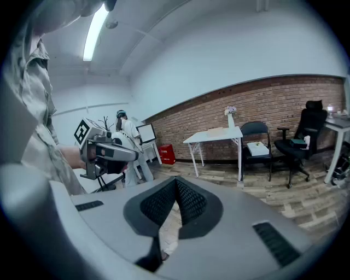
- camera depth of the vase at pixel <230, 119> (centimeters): 122.6
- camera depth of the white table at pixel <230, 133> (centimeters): 101.3
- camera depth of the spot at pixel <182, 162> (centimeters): 229.1
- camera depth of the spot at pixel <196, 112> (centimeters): 164.7
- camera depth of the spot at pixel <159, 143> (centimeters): 264.8
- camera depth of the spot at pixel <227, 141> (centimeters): 147.0
